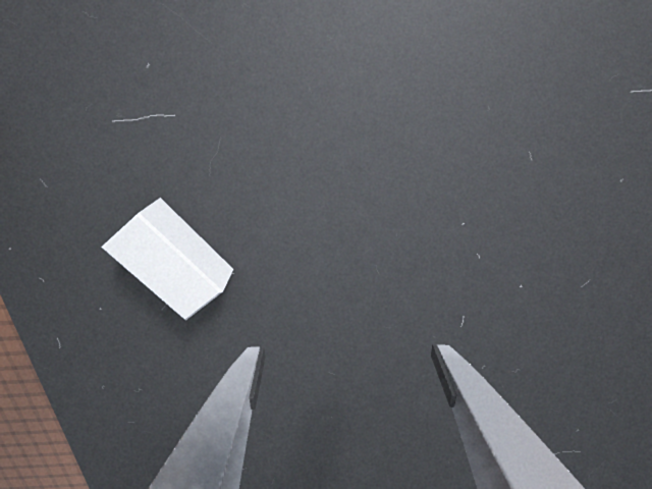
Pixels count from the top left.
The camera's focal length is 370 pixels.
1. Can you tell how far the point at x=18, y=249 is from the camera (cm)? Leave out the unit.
24.3
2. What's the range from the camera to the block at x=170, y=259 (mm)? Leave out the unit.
212
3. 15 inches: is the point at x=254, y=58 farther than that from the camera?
no
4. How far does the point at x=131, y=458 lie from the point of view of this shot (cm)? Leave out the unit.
32.1
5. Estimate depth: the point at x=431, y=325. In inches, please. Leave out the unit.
10.7
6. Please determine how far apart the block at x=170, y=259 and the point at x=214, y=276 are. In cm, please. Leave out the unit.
2.7
